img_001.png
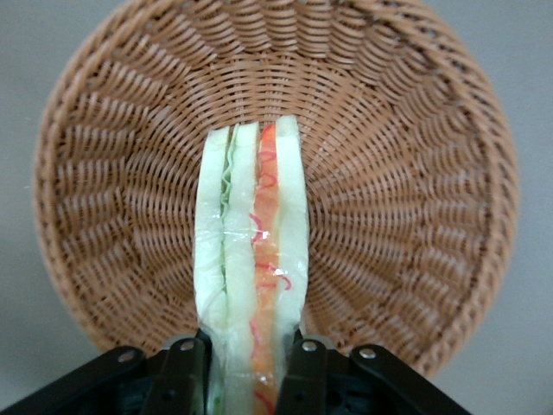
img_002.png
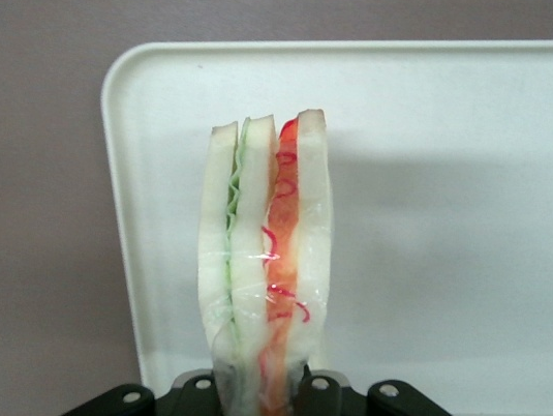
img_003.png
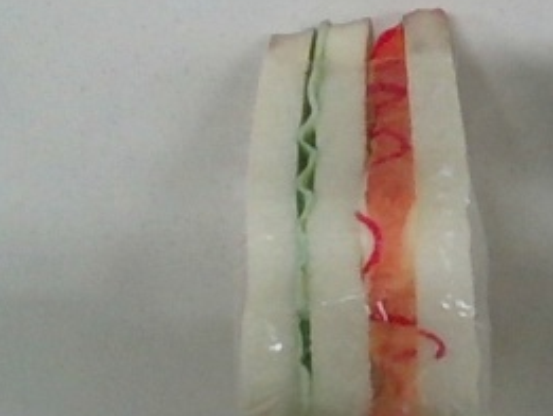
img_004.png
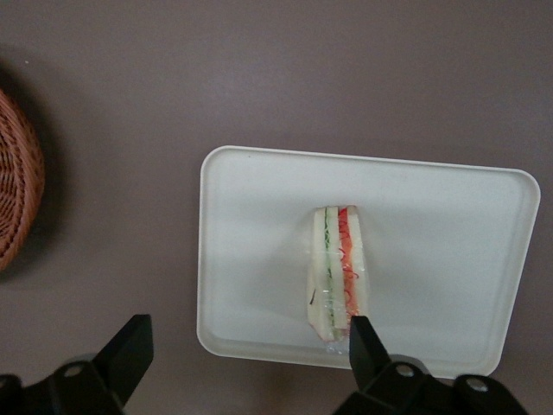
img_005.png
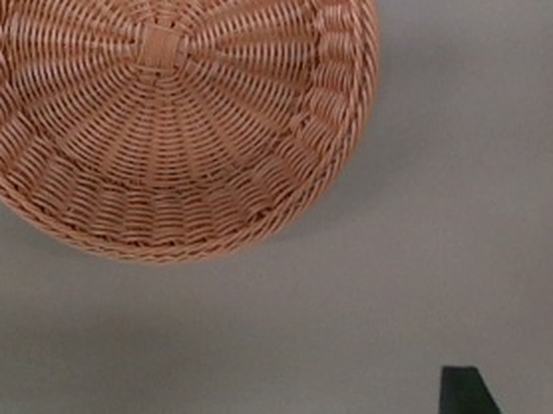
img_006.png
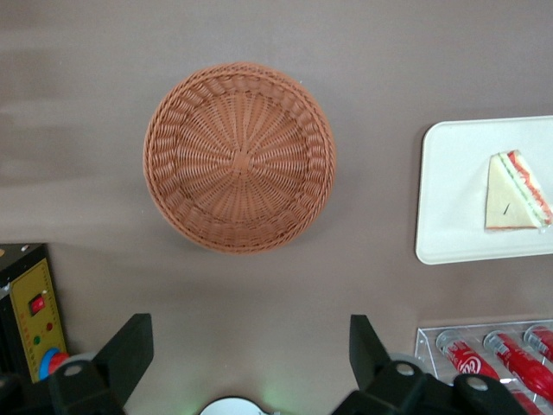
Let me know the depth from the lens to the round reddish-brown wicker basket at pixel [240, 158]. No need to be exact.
Roughly 55 cm.

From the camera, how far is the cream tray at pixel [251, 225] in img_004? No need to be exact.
Roughly 40 cm.

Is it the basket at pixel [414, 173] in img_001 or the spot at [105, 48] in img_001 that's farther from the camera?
The basket at pixel [414, 173] in img_001.

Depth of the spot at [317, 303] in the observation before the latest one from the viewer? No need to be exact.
Roughly 63 cm.

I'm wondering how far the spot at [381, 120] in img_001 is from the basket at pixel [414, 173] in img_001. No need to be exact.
Roughly 4 cm.

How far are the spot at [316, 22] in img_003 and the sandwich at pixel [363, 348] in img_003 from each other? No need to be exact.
Roughly 9 cm.

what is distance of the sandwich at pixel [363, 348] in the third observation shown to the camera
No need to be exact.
Roughly 17 cm.

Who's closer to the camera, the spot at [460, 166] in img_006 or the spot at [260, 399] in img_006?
The spot at [460, 166] in img_006.

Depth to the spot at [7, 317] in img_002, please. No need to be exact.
Roughly 28 cm.

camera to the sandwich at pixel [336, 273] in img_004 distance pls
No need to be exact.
Roughly 34 cm.

